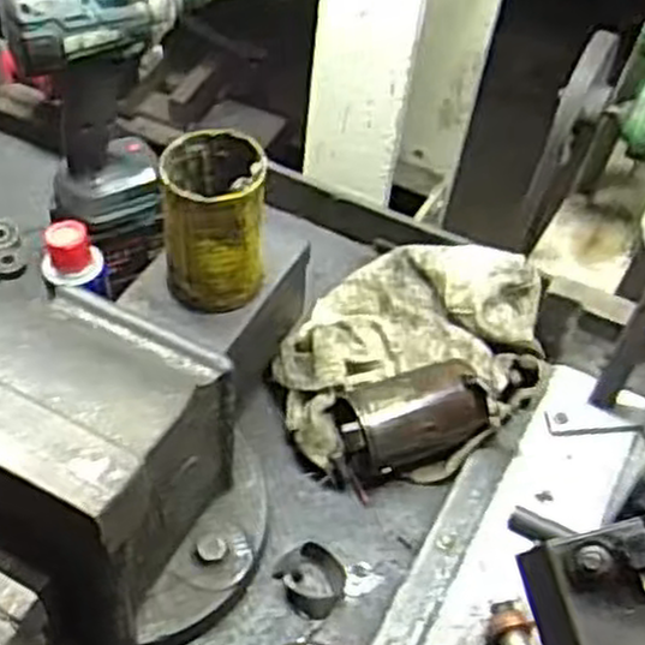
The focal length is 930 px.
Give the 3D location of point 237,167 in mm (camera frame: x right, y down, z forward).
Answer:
(-65, -112, 702)

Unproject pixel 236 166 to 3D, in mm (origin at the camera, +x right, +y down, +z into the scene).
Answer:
(-66, -113, 703)

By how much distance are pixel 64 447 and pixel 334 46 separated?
0.659 metres

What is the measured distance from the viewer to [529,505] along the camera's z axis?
779mm

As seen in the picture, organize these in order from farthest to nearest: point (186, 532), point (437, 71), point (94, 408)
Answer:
point (437, 71)
point (186, 532)
point (94, 408)

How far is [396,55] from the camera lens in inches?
39.19

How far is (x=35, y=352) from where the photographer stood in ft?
1.804

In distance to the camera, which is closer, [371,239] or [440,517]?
[440,517]

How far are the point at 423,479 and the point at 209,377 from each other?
271 mm

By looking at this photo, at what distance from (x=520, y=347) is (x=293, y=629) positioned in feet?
1.121

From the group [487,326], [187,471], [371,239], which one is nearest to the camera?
[187,471]

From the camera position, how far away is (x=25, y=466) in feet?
1.551

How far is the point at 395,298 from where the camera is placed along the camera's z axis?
0.935 m

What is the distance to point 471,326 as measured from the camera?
889 millimetres

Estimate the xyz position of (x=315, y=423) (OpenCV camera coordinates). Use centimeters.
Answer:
(-0.7, 9.0, 80.1)

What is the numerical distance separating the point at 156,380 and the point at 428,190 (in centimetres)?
96.0

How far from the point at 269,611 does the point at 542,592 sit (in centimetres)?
32.5

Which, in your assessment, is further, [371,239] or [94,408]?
[371,239]

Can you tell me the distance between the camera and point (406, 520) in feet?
2.592

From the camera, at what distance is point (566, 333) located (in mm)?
869

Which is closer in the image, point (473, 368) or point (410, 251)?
point (473, 368)

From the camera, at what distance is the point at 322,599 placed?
0.731m

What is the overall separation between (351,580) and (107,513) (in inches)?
13.06
